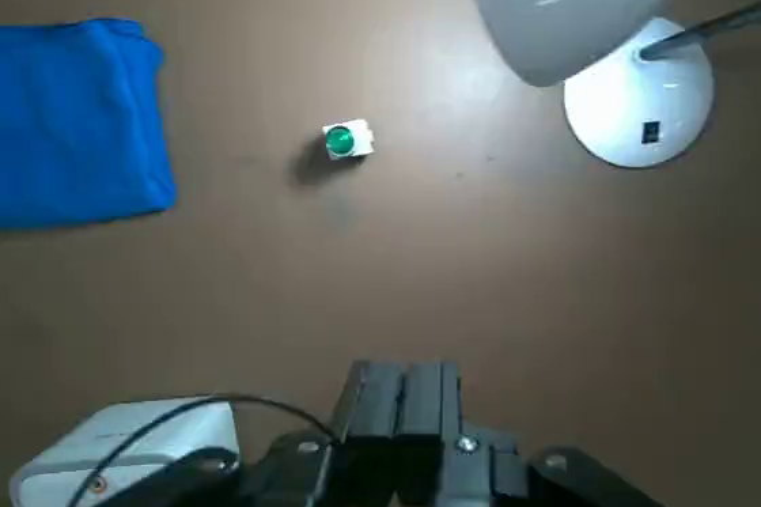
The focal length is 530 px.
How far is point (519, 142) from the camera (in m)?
0.505
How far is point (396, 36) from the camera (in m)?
0.490
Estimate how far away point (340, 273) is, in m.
0.525
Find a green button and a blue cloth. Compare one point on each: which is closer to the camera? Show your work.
Green button: pixel (340, 137), depth ~ 43.0 cm
Blue cloth: pixel (83, 147), depth ~ 47.8 cm
Compare the depths: 43.0 < 47.8
Closer: green button
